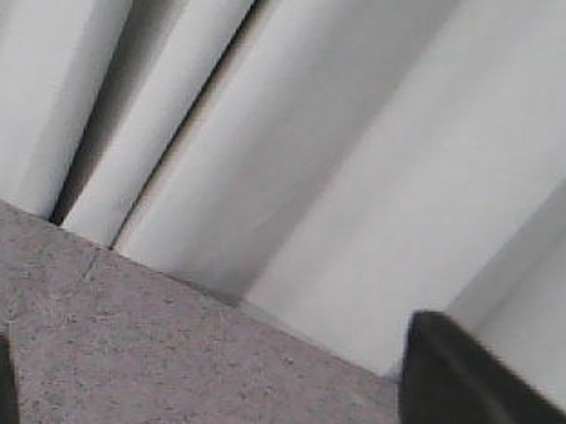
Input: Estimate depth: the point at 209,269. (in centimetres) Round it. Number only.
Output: 71
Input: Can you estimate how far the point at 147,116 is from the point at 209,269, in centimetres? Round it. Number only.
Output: 16
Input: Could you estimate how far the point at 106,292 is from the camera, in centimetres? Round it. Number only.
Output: 65
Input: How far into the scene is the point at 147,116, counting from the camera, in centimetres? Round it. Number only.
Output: 60
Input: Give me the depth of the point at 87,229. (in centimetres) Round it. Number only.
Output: 67
